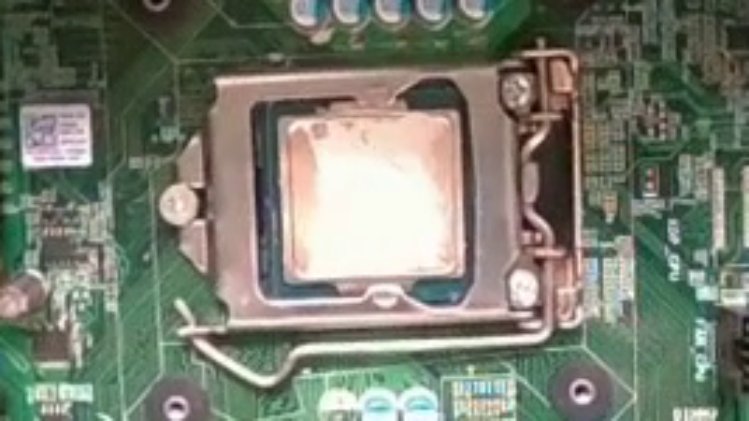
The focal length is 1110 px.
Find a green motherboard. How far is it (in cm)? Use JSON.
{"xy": [394, 130], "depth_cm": 19.8}
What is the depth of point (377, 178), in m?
0.20
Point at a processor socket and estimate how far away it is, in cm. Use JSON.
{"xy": [388, 195], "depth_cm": 19.9}
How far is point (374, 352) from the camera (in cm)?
20.5
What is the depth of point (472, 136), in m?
0.20
